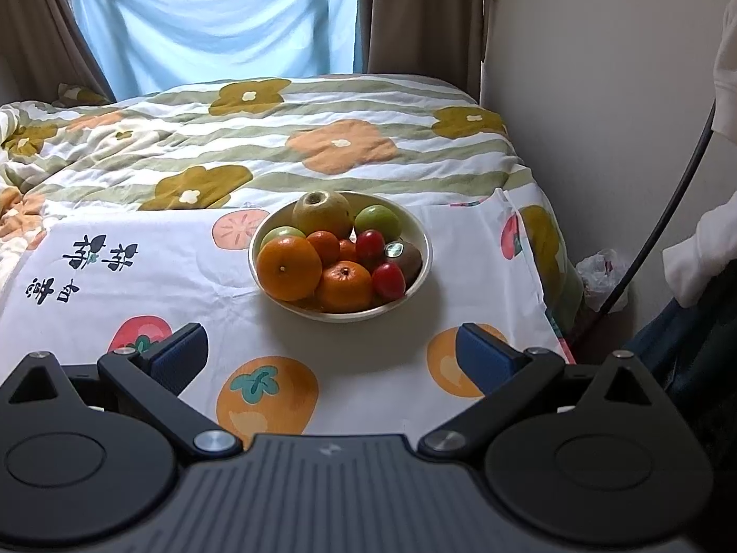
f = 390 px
I'd like to know the width of the orange @ (x=289, y=265). Round it. Use a full sentence.
In reality, the orange @ (x=289, y=265) is 6 cm wide.
Am I right that the small red tomato @ (x=389, y=279) is wider than 4.3 cm? True or false?
False.
Depth estimate for the orange @ (x=289, y=265), please. Round it. Use a full sentence.
The orange @ (x=289, y=265) appears at a camera distance of 35 cm.
